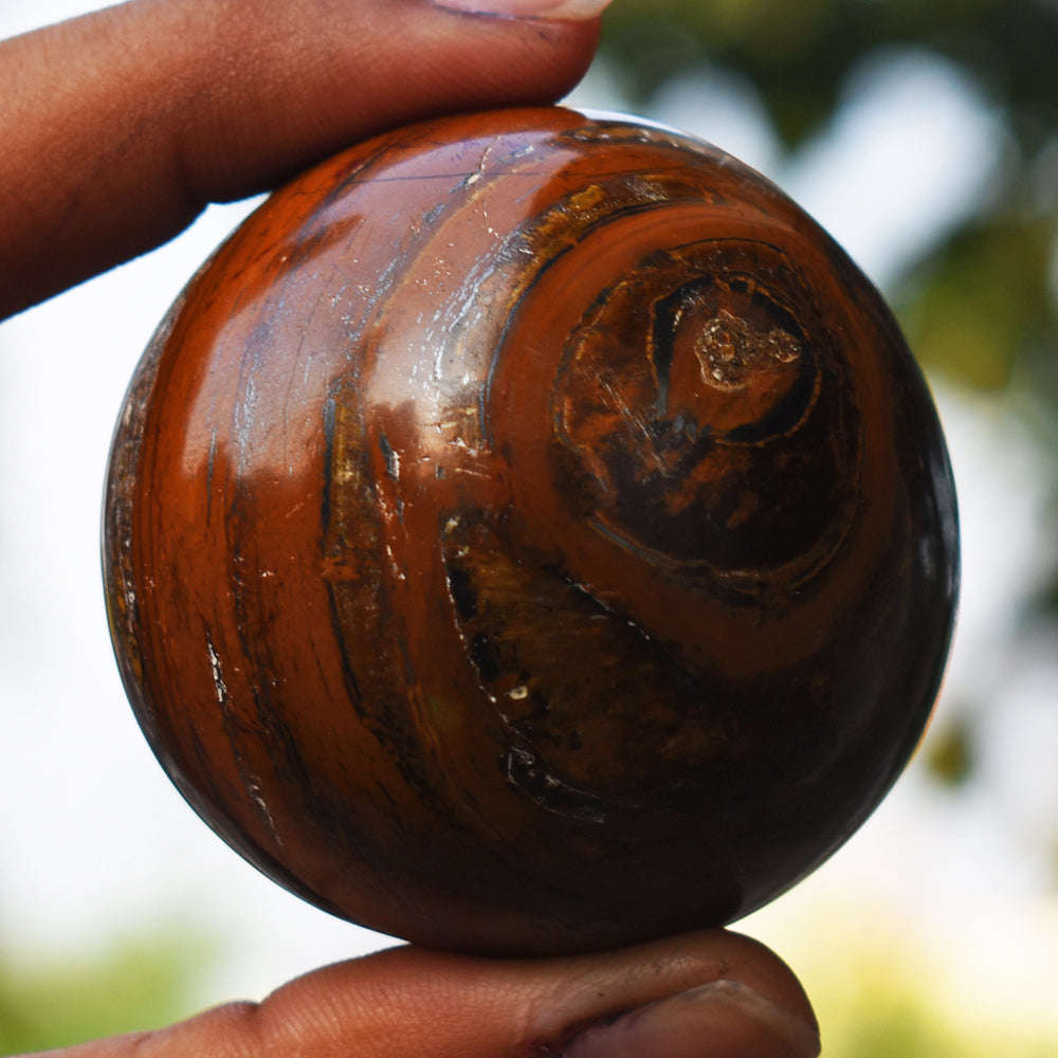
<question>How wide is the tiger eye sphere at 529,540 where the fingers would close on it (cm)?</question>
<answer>around 6.0 centimetres</answer>
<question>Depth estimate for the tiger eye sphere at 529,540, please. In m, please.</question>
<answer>around 0.148 metres</answer>
